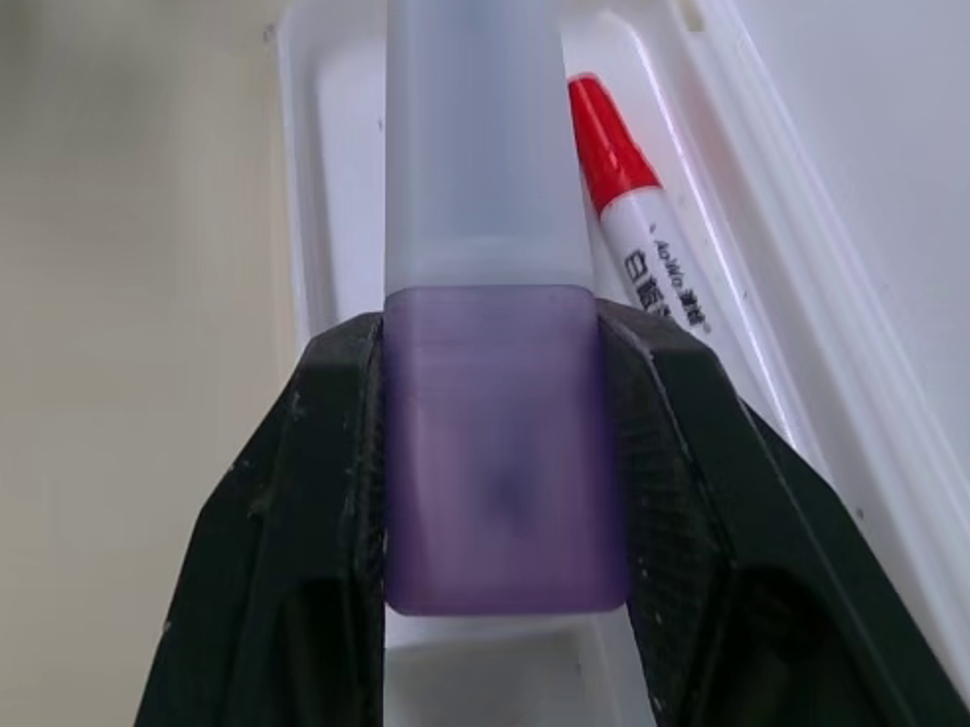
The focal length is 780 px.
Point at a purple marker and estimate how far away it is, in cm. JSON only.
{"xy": [502, 498], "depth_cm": 8.2}
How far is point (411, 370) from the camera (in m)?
0.09
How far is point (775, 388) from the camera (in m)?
0.15
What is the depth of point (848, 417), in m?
0.14
